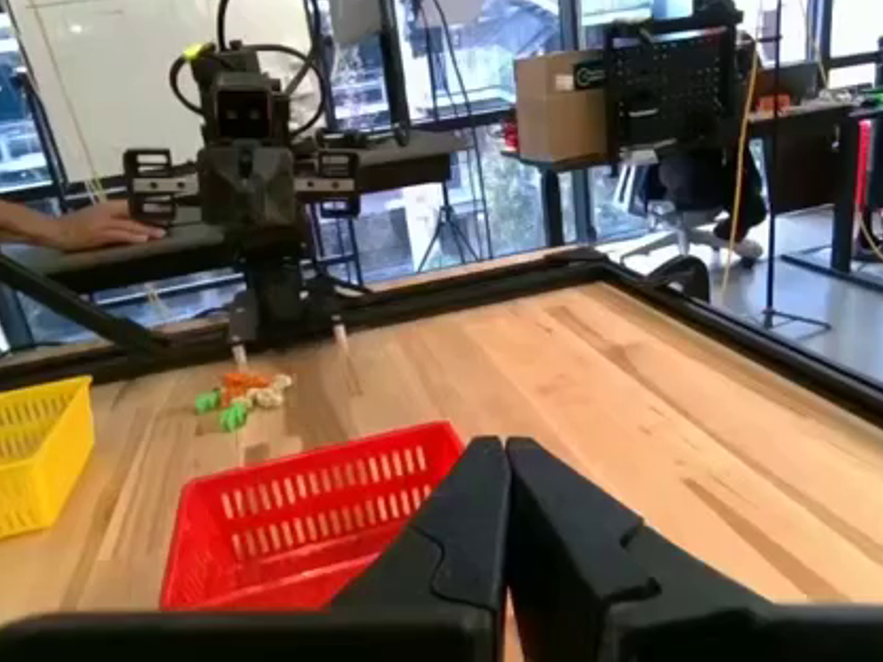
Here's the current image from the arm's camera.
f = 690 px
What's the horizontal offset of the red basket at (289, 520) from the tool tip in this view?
10.1 cm left.
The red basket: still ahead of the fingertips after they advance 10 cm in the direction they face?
Yes.
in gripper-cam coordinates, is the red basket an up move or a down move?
Down.
